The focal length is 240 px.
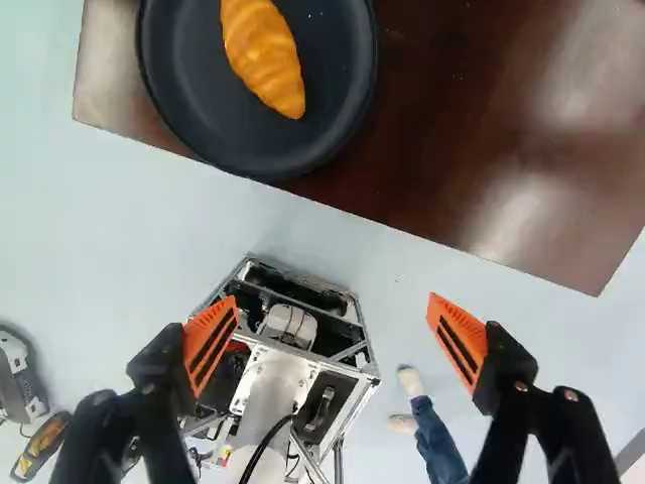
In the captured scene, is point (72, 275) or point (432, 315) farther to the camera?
point (72, 275)

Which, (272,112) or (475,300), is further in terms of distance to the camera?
(475,300)

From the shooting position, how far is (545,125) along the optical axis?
28.4 cm

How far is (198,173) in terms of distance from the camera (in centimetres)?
91.9

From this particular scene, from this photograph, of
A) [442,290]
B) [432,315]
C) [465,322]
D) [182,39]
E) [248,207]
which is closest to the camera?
[465,322]

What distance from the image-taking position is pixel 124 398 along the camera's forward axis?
4.11 inches

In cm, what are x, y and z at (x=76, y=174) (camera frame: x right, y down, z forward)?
(-101.0, -30.4, 91.6)

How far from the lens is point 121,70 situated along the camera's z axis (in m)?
0.254

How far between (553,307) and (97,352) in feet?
7.711

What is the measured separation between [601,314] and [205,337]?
187.8 cm

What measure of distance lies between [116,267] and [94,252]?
10.7 cm

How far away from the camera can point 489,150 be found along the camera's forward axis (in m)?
0.292

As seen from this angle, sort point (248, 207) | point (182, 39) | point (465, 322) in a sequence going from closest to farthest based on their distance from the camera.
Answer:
point (465, 322) → point (182, 39) → point (248, 207)

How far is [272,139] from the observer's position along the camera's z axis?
278 millimetres

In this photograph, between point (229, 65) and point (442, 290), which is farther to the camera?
point (442, 290)

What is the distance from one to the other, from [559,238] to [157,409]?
0.461 m

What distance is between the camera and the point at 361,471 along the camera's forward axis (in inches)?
62.71

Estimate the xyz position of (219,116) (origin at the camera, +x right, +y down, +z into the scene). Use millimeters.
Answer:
(-128, -153, 269)

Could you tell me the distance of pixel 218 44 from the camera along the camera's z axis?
248mm

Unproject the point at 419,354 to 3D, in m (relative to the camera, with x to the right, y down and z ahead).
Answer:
(0.458, 0.535, 1.252)

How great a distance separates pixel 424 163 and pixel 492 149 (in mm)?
84

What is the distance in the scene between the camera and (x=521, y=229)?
0.324m

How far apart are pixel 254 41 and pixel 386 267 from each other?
94.5cm
